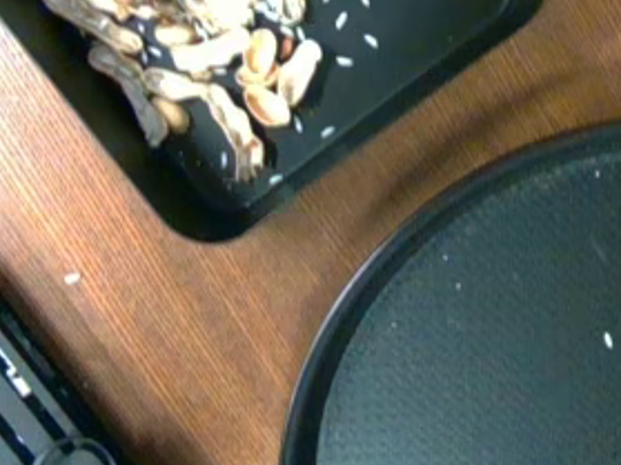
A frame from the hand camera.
The black rail at x=14, y=412 sits 36.0 centimetres from the camera.
The segment joining the surface at x=406, y=163 and the black rail at x=14, y=412 has a length of 22.1 centimetres.
In this image, the depth of the surface at x=248, y=341 is roughly 35.7 centimetres.
The surface at x=406, y=163 sits 33.3 centimetres from the camera.
The surface at x=179, y=359 sits 36.3 centimetres from the camera.
In camera coordinates, the surface at x=548, y=359 has a depth of 33.5 centimetres.
